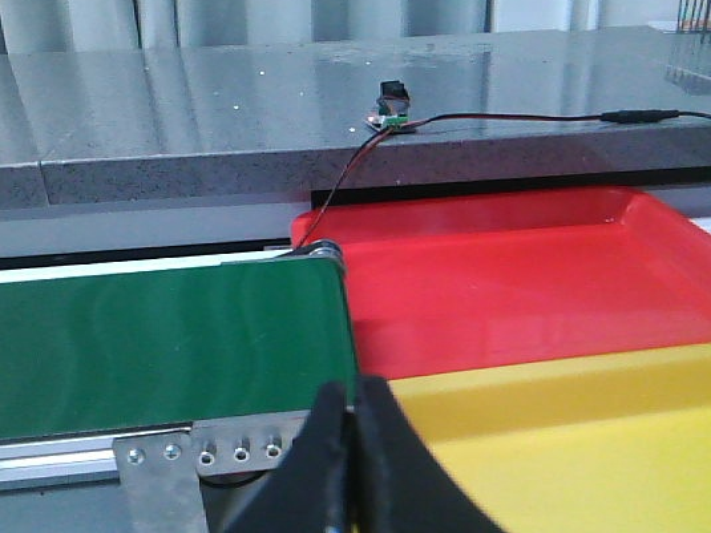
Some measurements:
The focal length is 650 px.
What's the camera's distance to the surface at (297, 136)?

About 0.588 m.

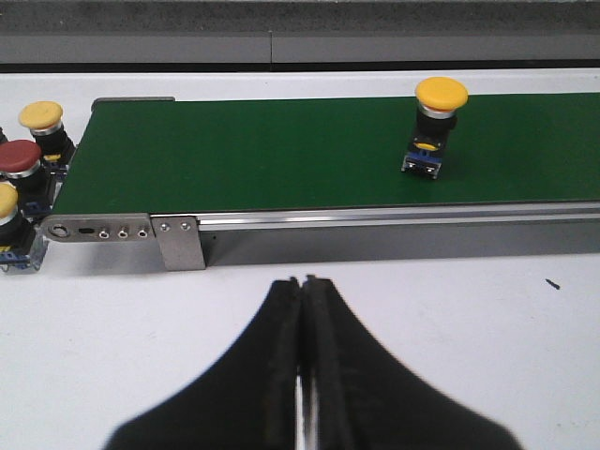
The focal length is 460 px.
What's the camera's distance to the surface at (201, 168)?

About 0.387 m.

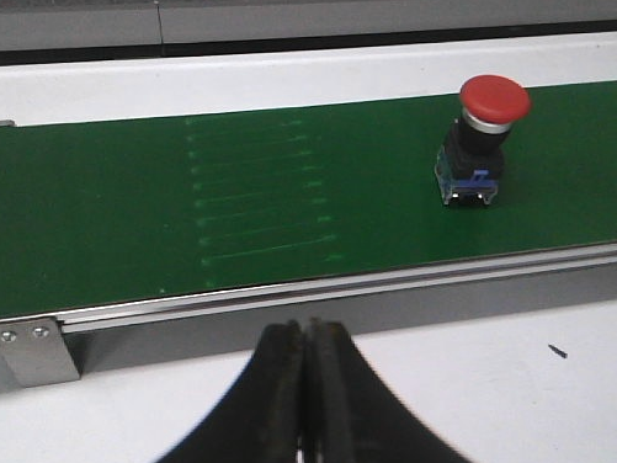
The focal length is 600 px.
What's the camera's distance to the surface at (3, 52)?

About 0.542 m.

